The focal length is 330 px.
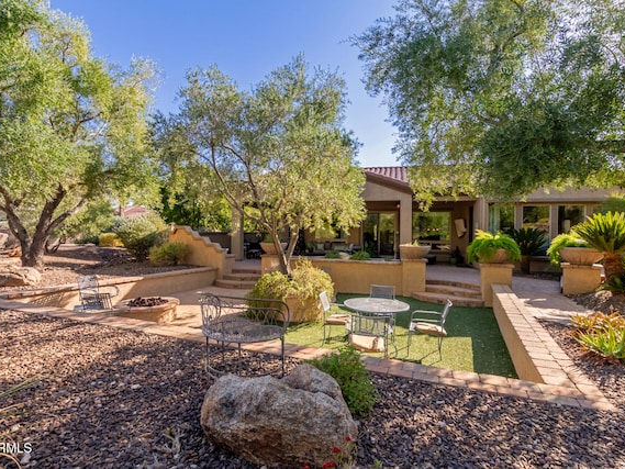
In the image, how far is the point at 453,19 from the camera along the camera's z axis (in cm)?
555

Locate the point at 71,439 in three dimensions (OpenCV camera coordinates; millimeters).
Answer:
(-1883, 1606, 2546)

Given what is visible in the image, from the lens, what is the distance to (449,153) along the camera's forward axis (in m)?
6.76

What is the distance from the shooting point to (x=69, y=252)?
53.6ft

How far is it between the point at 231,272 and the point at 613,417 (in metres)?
11.5

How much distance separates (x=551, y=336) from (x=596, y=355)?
2.84 feet

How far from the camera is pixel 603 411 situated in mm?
3038

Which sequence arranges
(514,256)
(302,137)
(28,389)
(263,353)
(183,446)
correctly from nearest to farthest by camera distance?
1. (183,446)
2. (28,389)
3. (263,353)
4. (302,137)
5. (514,256)

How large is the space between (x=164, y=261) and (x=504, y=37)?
38.8 feet

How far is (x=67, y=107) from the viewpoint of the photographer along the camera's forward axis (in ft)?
30.7

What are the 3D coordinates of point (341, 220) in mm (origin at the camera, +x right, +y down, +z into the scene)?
(734, -372, 8628)

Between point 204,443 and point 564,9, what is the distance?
7.23m

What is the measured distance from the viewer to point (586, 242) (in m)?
8.26

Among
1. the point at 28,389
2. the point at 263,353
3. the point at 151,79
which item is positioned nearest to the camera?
the point at 28,389

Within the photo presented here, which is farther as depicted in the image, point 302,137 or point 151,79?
point 151,79

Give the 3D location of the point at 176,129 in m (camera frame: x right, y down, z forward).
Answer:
(-2.84, -2.20, 6.83)

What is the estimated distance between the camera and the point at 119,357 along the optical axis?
416 cm

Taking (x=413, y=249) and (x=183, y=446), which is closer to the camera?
(x=183, y=446)

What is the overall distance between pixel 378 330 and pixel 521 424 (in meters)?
3.24

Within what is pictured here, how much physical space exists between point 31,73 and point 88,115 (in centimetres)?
253

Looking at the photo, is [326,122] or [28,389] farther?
[326,122]

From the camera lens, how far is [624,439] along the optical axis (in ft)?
8.69

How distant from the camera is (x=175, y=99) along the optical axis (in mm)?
7145
